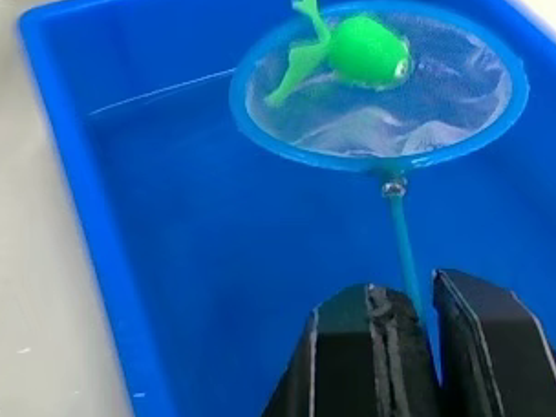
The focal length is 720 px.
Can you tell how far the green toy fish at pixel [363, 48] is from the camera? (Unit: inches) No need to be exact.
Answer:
Maybe 8 inches.
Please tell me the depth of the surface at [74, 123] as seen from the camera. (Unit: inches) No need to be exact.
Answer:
Around 11 inches.
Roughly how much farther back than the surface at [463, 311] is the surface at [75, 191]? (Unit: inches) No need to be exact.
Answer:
That's about 7 inches.
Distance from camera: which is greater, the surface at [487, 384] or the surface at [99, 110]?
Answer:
I'd go with the surface at [99, 110].
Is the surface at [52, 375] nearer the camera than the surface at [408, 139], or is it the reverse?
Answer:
Going with the surface at [408, 139].
